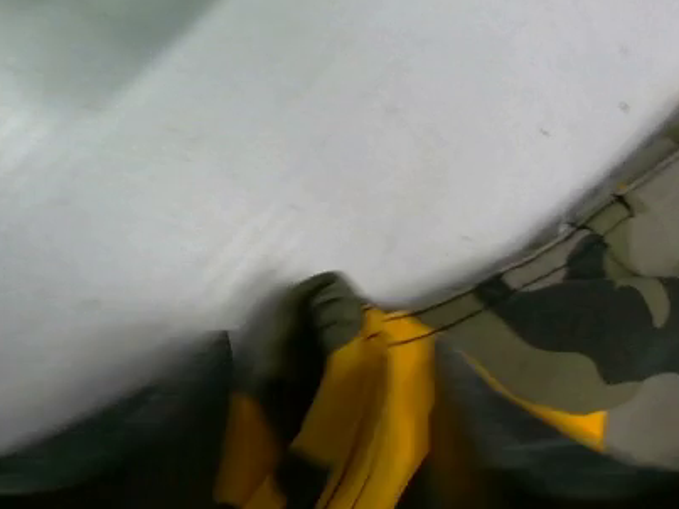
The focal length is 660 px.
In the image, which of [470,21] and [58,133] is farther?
[470,21]

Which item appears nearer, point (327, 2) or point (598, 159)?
point (327, 2)

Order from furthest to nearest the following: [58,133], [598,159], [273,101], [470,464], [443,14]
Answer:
[598,159] → [443,14] → [273,101] → [58,133] → [470,464]

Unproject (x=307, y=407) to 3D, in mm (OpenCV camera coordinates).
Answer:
(-7, 35, 152)

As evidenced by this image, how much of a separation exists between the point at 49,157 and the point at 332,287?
0.069 m

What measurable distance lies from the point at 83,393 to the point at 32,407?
1.0 cm

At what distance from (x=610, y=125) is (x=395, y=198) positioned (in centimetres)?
11.2

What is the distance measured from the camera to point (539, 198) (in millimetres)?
227

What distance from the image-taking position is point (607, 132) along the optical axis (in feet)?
0.820

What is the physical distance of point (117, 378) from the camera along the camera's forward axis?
14.6 cm

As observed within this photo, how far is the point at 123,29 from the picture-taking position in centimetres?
14.6

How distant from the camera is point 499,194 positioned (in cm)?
21.5

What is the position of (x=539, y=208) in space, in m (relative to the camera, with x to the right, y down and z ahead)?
(0.069, -0.016, 0.227)

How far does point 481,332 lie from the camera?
0.179 m

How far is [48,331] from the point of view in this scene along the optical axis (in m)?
0.138

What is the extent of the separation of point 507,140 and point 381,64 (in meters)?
0.056

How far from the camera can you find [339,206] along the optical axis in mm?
179

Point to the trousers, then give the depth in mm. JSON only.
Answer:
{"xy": [620, 304], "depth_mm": 207}
